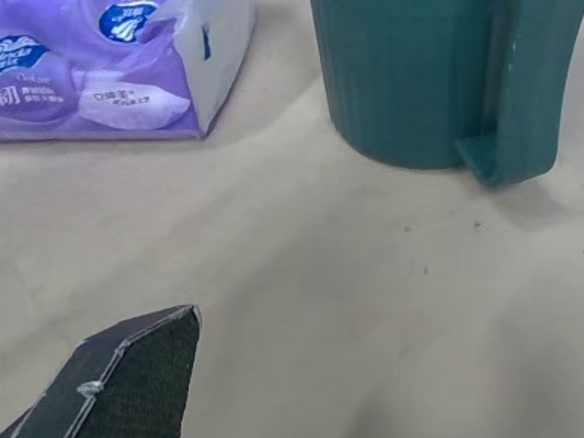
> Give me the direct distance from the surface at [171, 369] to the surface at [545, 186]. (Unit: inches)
5.0 in
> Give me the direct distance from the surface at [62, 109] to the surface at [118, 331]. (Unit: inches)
5.7 in
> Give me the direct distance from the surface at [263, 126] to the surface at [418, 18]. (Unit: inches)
2.9 in
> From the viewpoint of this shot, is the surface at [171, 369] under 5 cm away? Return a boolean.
False
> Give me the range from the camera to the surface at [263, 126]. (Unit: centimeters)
20.9 cm
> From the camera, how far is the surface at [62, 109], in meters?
0.207 m
